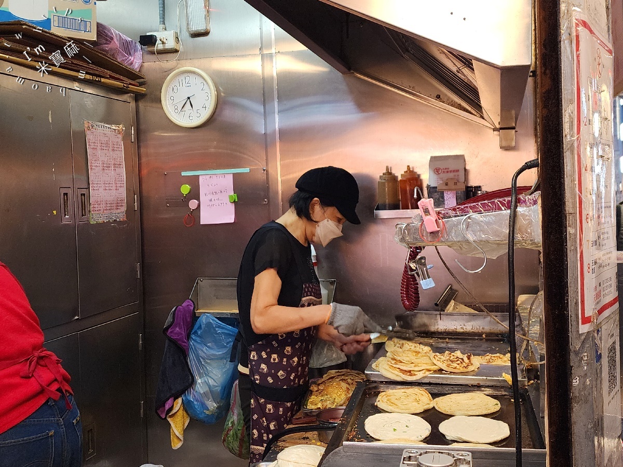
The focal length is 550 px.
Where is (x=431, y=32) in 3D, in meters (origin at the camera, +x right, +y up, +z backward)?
(0.23, 0.39, -1.07)

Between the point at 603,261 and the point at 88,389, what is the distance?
3.21 metres

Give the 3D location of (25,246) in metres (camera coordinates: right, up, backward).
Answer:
(-1.50, -0.07, -2.88)

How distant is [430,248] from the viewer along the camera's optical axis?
340 cm

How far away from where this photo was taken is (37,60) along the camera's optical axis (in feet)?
9.71

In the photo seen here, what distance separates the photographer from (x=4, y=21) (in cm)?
275

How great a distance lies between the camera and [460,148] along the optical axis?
3.33 m

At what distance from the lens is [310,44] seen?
259 cm

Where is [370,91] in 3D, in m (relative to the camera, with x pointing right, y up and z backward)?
(0.37, 0.89, -3.45)

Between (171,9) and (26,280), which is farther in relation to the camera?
(171,9)

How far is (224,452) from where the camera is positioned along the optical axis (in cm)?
369

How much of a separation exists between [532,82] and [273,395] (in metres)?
2.02

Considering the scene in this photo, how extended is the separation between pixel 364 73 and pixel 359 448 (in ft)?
7.97

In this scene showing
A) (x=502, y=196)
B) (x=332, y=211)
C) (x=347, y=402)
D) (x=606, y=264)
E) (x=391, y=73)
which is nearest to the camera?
(x=606, y=264)

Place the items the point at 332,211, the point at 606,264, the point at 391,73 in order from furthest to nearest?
the point at 391,73, the point at 332,211, the point at 606,264

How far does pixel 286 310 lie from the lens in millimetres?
2447

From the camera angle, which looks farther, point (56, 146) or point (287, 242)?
point (56, 146)

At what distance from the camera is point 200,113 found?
3721 millimetres

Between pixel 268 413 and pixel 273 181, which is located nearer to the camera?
pixel 268 413

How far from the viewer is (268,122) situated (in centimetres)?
363

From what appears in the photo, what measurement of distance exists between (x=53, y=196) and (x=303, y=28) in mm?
1719

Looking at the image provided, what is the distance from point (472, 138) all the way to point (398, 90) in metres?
0.53

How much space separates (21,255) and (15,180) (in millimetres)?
393
